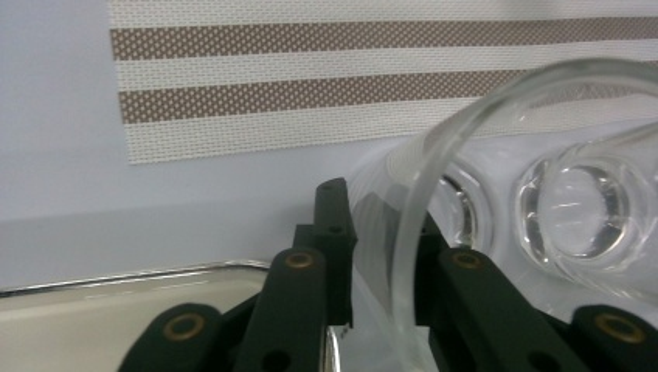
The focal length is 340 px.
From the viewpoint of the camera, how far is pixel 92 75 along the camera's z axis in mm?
116

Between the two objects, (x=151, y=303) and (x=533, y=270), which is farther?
(x=533, y=270)

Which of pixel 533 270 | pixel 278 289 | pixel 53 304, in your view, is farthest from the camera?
pixel 533 270

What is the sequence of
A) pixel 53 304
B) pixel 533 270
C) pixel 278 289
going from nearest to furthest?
pixel 278 289
pixel 53 304
pixel 533 270

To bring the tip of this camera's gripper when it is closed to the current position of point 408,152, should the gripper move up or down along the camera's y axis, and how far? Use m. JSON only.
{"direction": "up", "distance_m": 0.020}

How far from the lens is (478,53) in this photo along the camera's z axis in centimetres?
14.9

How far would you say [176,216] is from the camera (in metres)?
0.12

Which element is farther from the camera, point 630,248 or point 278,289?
point 630,248

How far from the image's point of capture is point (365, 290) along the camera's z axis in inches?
5.01

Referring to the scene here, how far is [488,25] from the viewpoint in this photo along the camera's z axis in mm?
150

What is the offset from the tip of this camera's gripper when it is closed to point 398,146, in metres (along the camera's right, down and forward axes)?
(0.019, -0.024, 0.025)

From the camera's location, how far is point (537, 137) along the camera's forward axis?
15.4cm

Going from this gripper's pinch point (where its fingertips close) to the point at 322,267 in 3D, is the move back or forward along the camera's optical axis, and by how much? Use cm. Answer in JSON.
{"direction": "back", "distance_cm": 4.4}

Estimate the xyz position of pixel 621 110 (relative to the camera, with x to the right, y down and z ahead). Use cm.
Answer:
(14.3, -3.7, 16.4)

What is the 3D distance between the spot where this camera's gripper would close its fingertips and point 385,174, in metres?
0.02

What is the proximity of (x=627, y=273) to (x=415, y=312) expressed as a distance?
0.14 meters

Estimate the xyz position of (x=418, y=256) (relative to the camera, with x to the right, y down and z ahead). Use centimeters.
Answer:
(2.1, 1.7, 8.1)

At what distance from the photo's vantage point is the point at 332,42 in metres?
0.14

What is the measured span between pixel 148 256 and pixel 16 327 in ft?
0.15

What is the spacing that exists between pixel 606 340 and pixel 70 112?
0.15 meters

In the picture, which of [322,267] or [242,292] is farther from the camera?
[242,292]

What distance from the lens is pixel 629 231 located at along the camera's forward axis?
0.521ft

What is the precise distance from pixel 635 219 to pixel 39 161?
9.83 inches

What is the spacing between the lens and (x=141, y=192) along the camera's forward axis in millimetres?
118

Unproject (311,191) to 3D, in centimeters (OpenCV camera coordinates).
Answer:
(-0.7, 0.2, 13.1)

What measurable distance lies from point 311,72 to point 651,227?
17.6 cm

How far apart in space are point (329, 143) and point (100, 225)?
3.42 inches
